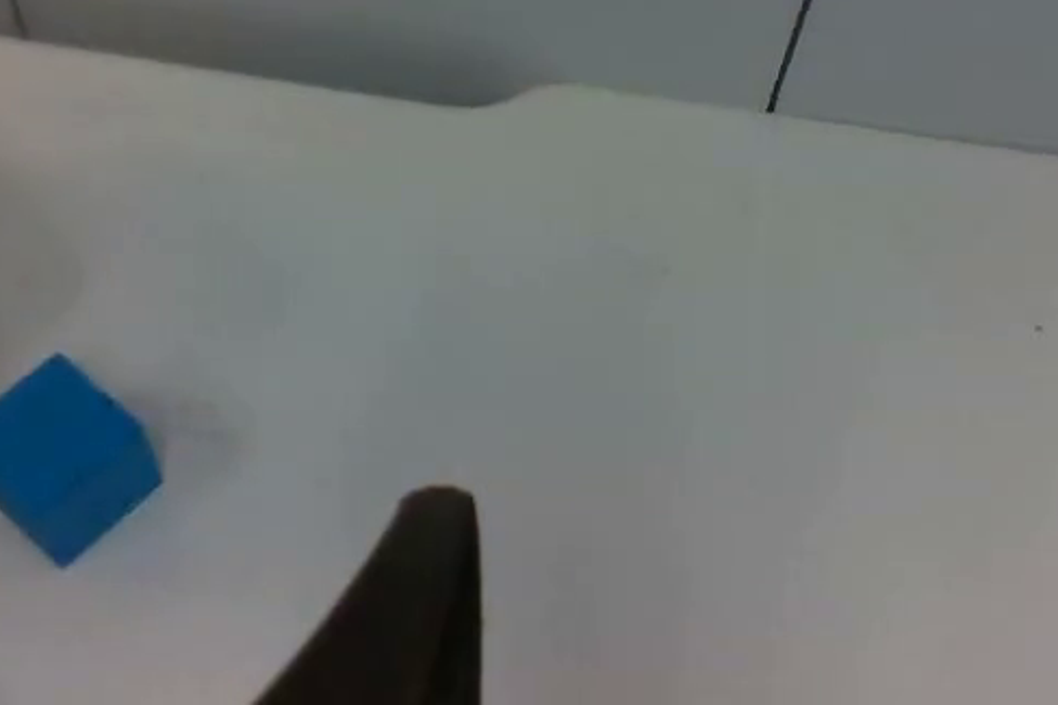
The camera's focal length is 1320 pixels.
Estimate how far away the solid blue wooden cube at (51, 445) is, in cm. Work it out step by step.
Real span ≈ 6.6 cm
Opposite edges: (5, 392), (117, 521)
Span in pixels = √((117 - 5)² + (521 - 392)²) = 171 px
Depth = focal length · real span / span in pixels = 1320 · 6.6 / 171 = 50.9 cm
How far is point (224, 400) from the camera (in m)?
0.557
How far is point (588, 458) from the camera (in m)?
0.554
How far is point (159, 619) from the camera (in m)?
0.499
